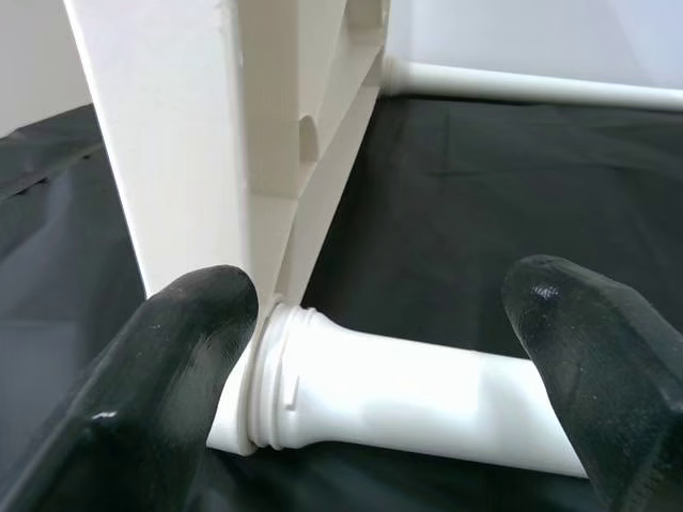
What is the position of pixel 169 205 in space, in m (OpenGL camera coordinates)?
(-0.049, 0.014, -0.126)

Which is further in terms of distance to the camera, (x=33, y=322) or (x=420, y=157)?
(x=420, y=157)

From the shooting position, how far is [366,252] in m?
0.25

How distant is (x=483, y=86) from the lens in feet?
1.79

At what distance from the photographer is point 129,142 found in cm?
11.8

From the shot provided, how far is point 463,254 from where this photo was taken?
24.9cm

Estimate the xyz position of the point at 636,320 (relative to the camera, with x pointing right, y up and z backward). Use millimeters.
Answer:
(45, -10, -66)

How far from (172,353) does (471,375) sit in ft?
0.35

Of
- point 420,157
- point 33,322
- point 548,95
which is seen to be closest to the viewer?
point 33,322

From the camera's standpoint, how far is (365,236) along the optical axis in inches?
10.30

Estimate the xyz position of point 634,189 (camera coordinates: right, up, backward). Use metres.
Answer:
(0.225, 0.051, -0.333)

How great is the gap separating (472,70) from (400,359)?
1.683 feet

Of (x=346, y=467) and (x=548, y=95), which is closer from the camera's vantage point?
(x=346, y=467)

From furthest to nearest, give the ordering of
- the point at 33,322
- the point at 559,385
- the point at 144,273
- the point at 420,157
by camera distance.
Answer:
1. the point at 420,157
2. the point at 33,322
3. the point at 144,273
4. the point at 559,385

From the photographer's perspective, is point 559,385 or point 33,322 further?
point 33,322

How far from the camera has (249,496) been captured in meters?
0.14

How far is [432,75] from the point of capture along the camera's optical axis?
548 mm

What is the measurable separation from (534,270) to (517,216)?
213 millimetres

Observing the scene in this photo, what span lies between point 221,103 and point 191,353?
6.6 cm

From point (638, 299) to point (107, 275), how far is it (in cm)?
22.5

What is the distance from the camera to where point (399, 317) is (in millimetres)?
204

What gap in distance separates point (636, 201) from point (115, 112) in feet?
1.12

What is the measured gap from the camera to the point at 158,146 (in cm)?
11.7
